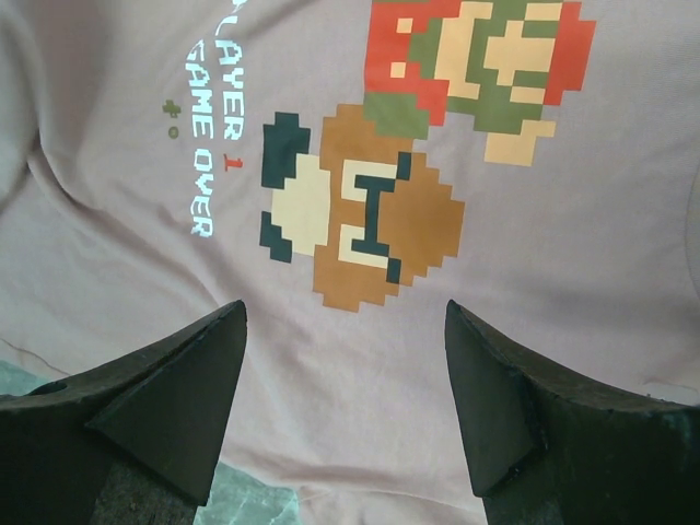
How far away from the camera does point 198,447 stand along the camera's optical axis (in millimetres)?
106

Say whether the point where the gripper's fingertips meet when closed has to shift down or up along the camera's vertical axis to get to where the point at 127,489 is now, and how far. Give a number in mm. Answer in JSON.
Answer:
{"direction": "down", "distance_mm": 22}

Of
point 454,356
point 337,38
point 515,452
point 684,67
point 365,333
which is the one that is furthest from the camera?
point 365,333

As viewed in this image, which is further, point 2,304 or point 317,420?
point 2,304

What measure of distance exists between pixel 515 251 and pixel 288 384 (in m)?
0.156

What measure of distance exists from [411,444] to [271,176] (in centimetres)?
17.3

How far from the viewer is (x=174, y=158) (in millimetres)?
259

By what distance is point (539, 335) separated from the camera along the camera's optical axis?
0.691 feet

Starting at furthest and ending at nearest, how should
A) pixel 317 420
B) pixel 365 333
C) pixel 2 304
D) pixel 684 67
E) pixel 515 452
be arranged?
1. pixel 2 304
2. pixel 317 420
3. pixel 365 333
4. pixel 684 67
5. pixel 515 452

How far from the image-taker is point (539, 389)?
0.075 m

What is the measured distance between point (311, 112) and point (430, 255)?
9.7cm

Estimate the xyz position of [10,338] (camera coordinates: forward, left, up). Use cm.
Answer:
(35.1, 28.8, -6.5)

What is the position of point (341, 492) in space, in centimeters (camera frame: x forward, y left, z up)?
(27.1, 1.1, -14.7)

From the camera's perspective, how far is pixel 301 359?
0.851 ft

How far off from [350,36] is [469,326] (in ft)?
0.532

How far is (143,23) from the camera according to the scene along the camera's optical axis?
24.7 centimetres

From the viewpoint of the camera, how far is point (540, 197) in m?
0.197

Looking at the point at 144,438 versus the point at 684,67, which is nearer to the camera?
the point at 144,438

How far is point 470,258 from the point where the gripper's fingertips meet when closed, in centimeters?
9.0

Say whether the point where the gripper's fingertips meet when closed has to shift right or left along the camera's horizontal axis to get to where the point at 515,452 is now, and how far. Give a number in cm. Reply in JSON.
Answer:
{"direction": "right", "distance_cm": 3.4}

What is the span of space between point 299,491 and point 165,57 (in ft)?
0.928

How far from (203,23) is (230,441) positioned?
0.858 ft

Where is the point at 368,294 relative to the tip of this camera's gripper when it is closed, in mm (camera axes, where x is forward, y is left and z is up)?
(87, -10, 0)

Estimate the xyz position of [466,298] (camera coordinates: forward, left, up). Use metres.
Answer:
(0.218, -0.055, -0.019)

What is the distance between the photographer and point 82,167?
285mm

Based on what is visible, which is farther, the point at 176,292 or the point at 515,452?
the point at 176,292

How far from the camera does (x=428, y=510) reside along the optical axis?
0.834 ft
